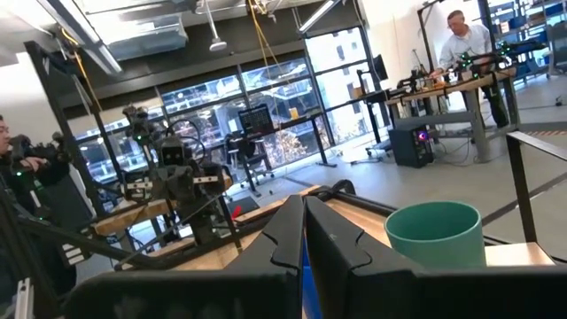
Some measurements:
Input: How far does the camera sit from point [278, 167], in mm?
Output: 4924 mm.
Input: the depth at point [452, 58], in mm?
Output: 3333 mm.
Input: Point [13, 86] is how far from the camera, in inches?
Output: 144.9 in.
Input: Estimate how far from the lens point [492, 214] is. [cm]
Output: 205.6 cm.
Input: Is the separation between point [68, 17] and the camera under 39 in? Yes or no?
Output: No.
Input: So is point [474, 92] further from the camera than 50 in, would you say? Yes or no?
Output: Yes.
